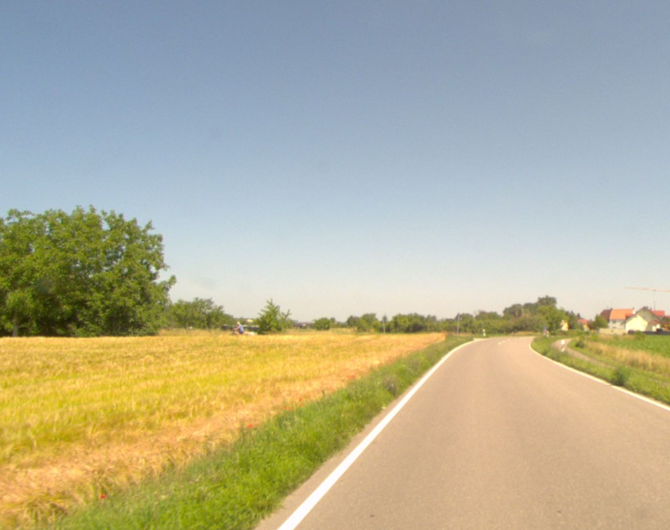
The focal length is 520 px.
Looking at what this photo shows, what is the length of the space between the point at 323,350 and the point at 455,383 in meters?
21.6

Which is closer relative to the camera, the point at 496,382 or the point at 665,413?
the point at 665,413

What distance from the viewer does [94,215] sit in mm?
46292

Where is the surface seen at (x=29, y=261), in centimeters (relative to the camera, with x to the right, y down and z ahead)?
(-2070, 26, 4449)

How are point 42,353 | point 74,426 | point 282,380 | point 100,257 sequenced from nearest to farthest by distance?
point 74,426 → point 282,380 → point 42,353 → point 100,257

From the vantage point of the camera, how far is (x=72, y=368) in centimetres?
2282

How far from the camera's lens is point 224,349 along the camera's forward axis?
113ft

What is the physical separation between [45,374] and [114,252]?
1030 inches

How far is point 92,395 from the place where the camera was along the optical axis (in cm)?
1590

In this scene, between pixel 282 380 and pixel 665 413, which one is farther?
pixel 282 380

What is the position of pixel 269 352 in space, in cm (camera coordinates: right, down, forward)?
(-353, 539, 3319)

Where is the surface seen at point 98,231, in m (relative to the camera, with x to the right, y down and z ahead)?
(-15.98, -1.97, 43.86)

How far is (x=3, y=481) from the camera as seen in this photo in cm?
664

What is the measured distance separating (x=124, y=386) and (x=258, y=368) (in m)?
6.94

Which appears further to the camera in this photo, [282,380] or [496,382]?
[282,380]

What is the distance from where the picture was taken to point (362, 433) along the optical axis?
8.06 m

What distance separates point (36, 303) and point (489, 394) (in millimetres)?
39478

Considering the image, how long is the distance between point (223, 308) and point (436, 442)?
2747 inches

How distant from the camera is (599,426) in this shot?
7837 millimetres

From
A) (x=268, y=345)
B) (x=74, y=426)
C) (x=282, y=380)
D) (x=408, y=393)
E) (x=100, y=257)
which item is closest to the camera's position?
(x=74, y=426)

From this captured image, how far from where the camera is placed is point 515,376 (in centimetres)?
1634

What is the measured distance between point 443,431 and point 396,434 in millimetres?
753

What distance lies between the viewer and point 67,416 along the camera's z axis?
12.3 meters
